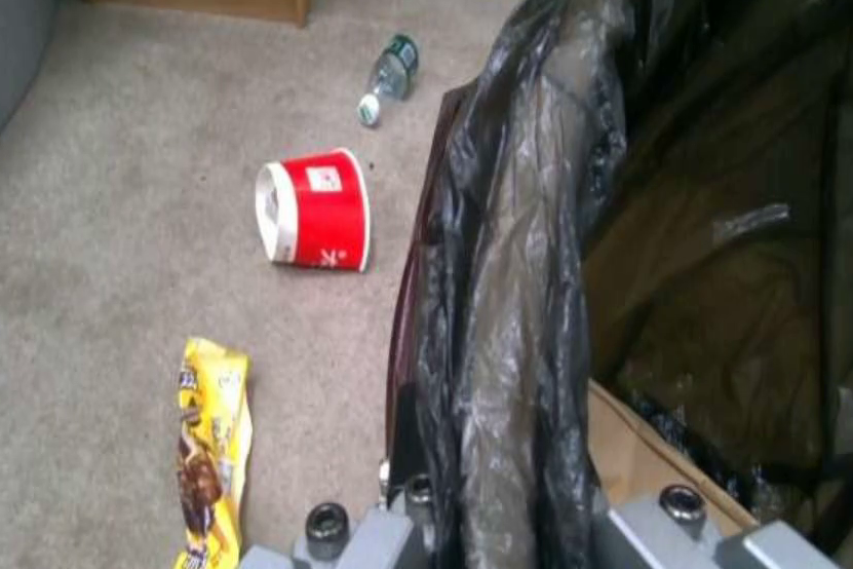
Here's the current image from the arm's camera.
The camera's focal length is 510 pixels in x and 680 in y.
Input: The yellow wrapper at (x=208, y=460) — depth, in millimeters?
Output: ~446mm.
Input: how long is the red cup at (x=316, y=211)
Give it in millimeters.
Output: ~140mm.
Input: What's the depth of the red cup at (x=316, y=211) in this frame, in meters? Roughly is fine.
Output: ~0.58m.
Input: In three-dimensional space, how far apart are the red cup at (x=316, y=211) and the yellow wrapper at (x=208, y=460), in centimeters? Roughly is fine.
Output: ~24cm.
